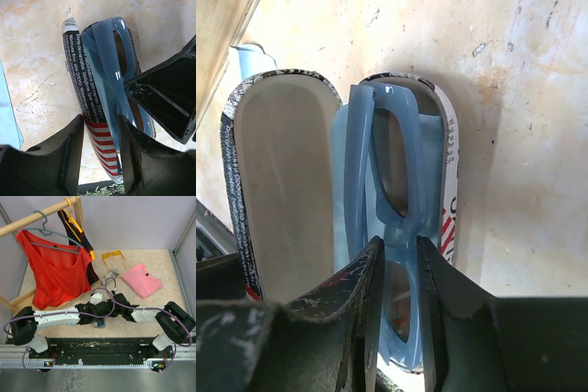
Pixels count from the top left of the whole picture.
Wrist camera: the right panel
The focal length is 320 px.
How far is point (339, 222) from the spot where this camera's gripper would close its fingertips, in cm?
3.1

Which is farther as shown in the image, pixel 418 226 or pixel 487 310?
pixel 418 226

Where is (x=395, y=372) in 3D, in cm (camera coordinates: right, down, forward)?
(0.3, 12.4, 22.2)

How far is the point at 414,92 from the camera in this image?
5.33 inches

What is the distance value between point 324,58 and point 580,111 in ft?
0.473

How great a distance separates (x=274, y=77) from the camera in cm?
12.4

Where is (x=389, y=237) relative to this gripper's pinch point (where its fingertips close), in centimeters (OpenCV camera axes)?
(-0.6, -0.3, -0.3)

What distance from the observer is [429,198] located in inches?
5.42

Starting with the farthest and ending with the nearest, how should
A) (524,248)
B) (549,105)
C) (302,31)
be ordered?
(302,31), (524,248), (549,105)

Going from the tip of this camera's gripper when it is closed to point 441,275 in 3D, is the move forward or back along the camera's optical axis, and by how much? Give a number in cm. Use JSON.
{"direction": "back", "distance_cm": 5.4}

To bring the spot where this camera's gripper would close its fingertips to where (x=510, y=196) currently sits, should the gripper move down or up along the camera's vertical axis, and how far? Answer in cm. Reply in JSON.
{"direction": "up", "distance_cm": 2.1}

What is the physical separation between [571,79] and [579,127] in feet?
0.054

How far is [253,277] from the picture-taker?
13.4 cm

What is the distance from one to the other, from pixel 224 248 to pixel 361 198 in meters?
0.351

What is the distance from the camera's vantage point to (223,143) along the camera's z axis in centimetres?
11.7

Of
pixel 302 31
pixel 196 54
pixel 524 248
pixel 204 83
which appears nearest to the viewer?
pixel 524 248

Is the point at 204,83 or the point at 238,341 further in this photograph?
the point at 204,83

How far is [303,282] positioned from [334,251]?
0.067ft

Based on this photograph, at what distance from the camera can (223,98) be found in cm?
30.7

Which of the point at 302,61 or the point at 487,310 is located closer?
the point at 487,310

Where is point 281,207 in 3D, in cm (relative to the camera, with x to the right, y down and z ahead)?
(-4.6, 0.5, 13.7)

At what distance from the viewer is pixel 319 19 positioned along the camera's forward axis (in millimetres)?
185

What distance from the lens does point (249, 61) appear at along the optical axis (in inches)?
9.50

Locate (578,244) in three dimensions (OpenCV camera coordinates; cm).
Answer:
(7.0, 1.8, 11.5)

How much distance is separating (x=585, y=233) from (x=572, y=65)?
59mm

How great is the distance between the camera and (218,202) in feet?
1.298

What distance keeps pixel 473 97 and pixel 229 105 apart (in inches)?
3.64
